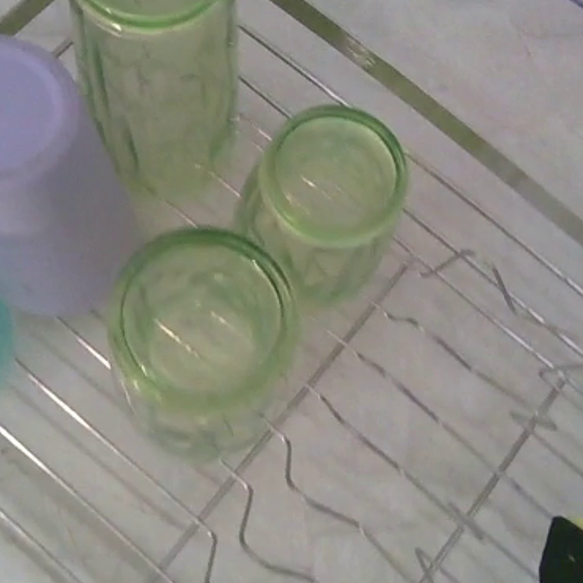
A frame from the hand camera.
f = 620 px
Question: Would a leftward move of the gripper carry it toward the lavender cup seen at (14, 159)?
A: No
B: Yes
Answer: B

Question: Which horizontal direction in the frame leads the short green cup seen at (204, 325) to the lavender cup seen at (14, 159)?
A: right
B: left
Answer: B

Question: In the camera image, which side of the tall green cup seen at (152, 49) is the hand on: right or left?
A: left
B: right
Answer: B

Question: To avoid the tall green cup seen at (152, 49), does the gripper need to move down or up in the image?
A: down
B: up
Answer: A

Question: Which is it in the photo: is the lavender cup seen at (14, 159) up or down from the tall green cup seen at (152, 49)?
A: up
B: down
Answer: B

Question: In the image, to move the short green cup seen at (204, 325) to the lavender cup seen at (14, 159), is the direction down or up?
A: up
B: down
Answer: A

